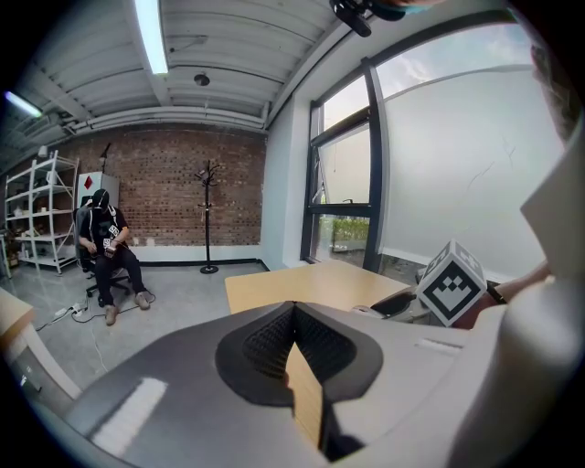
1. Compare the depth of the point at (256, 193) and the point at (198, 207); which is closer to the camera?
The point at (198, 207).
2. What's farther from the viewpoint: the point at (409, 157) or the point at (277, 121)?
The point at (277, 121).
3. Now find how far the point at (409, 157) is from the point at (282, 263). I need it in feet.
5.2 ft.
4. How far from the camera would you say the point at (260, 183) is (feet)?
8.1 ft.
